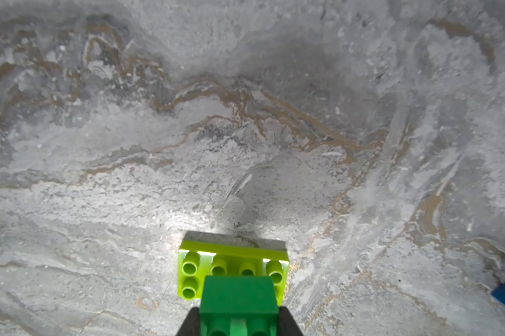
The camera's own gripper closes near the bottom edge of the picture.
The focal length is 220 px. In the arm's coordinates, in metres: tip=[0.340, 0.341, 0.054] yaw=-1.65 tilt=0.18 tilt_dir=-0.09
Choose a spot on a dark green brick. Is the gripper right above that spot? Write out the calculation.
Dark green brick: at (239, 295)
Spot straight below the gripper: (242, 320)
Offset right in the image ≈ -0.002 m
Offset up in the image ≈ 0.013 m
Image right, in the arm's axes = (cos(yaw), sin(yaw)) = (cos(-1.65), sin(-1.65)) = (-0.079, -0.997)
Image up, in the arm's axes = (-sin(yaw), cos(yaw)) = (0.997, -0.079)
Move = offset right · image right + offset up · image up = -0.002 · (-0.079, -0.997) + 0.013 · (0.997, -0.079) = (0.013, 0.001) m
Goal = tip + move = (0.340, 0.341) + (0.013, 0.001) = (0.353, 0.342) m
Length of the move = √(0.013² + 0.001²) = 0.013 m
Lined up (within 0.02 m)? 0.013 < 0.02, so yes
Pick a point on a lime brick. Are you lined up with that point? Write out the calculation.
Lime brick: at (228, 255)
Spot straight below the gripper: (242, 320)
Offset right in the image ≈ -0.009 m
Offset up in the image ≈ 0.009 m
Image right, in the arm's axes = (cos(yaw), sin(yaw)) = (cos(-1.65), sin(-1.65)) = (-0.079, -0.997)
Image up, in the arm's axes = (-sin(yaw), cos(yaw)) = (0.997, -0.079)
Move = offset right · image right + offset up · image up = -0.009 · (-0.079, -0.997) + 0.009 · (0.997, -0.079) = (0.010, 0.008) m
Goal = tip + move = (0.340, 0.341) + (0.010, 0.008) = (0.350, 0.349) m
Length of the move = √(0.010² + 0.008²) = 0.013 m
Lined up (within 0.02 m)? 0.013 < 0.02, so yes
